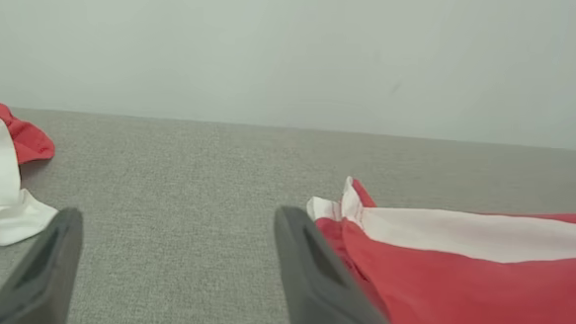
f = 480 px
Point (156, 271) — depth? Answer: 23.6 cm
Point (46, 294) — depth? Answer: 7.2 cm
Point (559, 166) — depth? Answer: 46.3 cm
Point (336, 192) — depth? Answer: 34.1 cm
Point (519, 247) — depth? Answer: 29.2 cm
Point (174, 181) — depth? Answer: 31.7 cm
